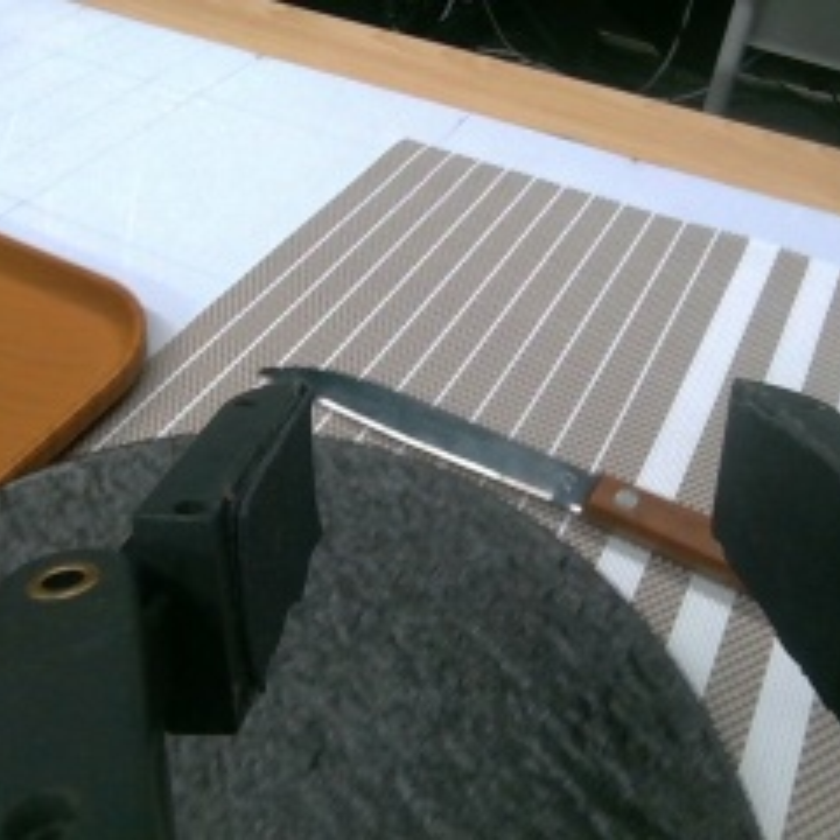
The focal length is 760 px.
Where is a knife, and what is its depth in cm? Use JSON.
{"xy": [635, 516], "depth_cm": 19.6}
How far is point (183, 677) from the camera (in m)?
0.074
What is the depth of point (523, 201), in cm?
30.2
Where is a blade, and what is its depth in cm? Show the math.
Location: (383, 411)
Edges: (281, 367), (585, 494)
Size in pixels = √((585 - 281)² + (494 - 367)²) = 329 px
True size ≈ 10.1 cm
Distance = focal length · true size / size in pixels = 760 · 10.1 / 329 = 23.3 cm
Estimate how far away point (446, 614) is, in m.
0.168
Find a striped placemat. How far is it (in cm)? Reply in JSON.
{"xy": [565, 313], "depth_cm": 25.8}
